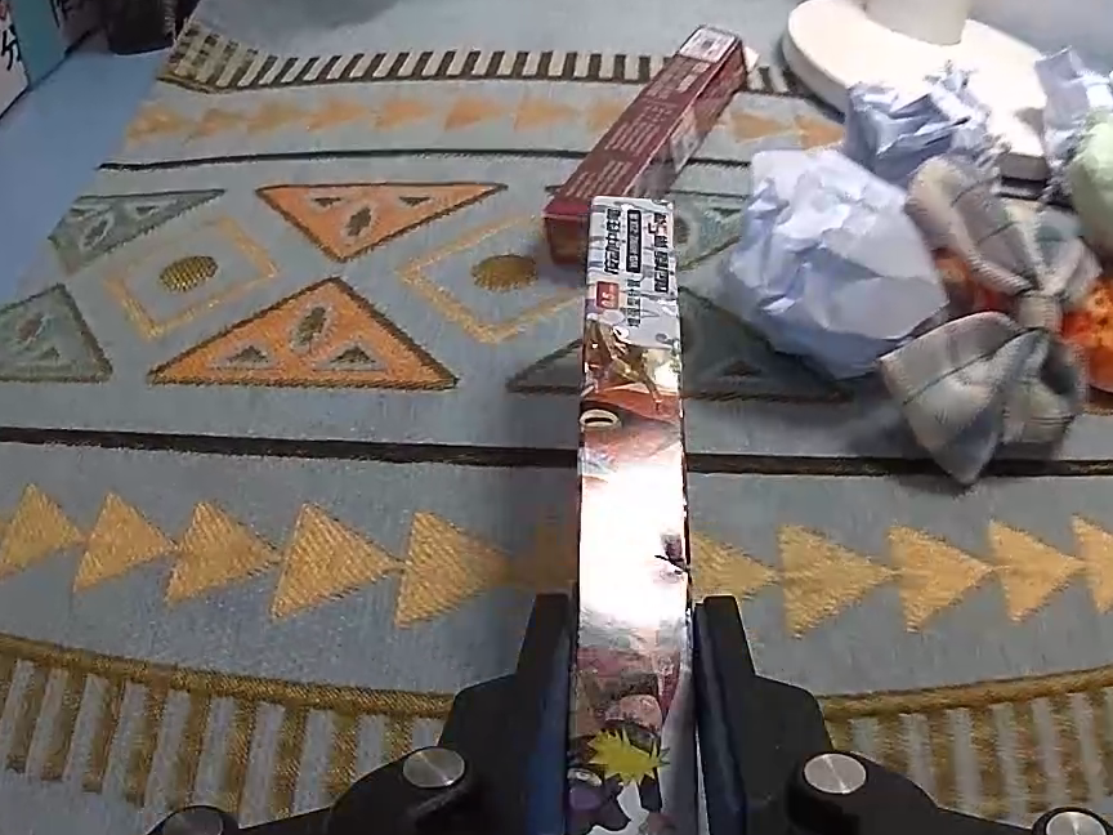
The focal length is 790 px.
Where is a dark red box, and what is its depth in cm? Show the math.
Pixel: (651, 134)
Edges: (613, 122), (677, 176)
Size in the image = √((677 − 613)² + (176 − 122)²) = 84 px
Real size ≈ 2.7 cm
Distance = focal length × real size ÷ size in the image = 790 × 2.7 ÷ 84 = 25.4 cm
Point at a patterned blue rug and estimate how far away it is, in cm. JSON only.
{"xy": [229, 459], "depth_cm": 17.1}
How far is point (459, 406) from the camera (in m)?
0.187
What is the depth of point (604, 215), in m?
0.156
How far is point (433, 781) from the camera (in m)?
0.076
